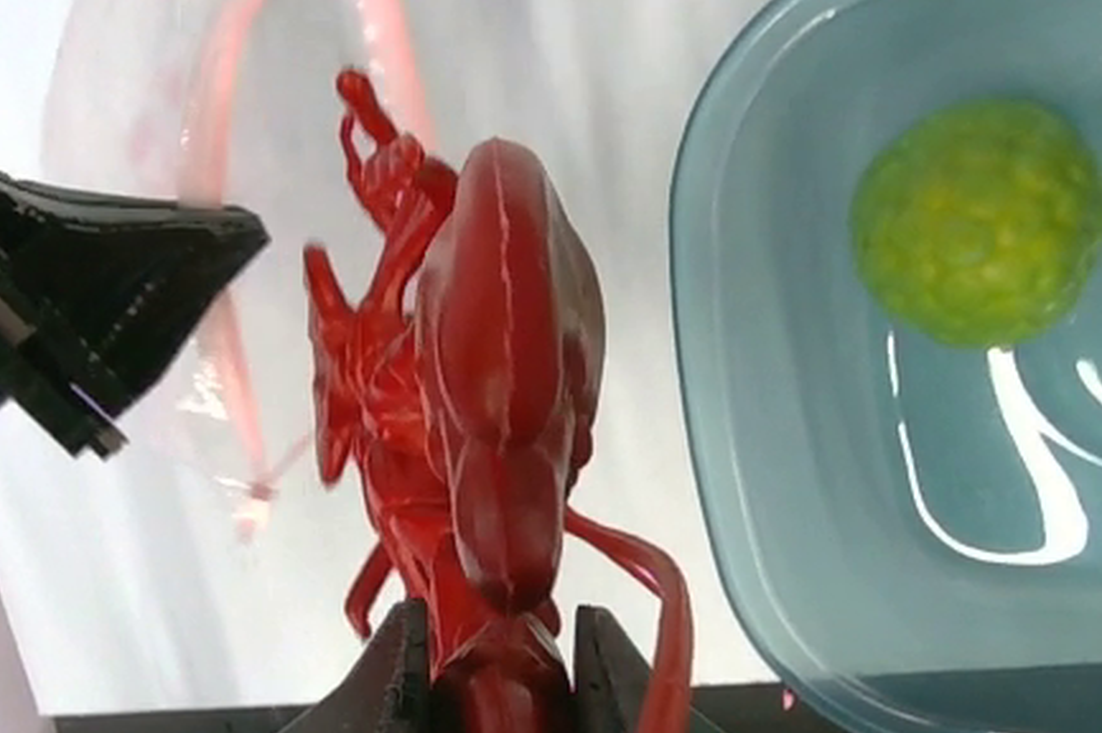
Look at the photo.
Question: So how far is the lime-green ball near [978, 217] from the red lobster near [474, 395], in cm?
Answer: 23.8 centimeters.

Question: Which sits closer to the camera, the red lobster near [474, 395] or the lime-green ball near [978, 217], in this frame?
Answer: The red lobster.

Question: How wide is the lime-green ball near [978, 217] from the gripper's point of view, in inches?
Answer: 2.9 inches.

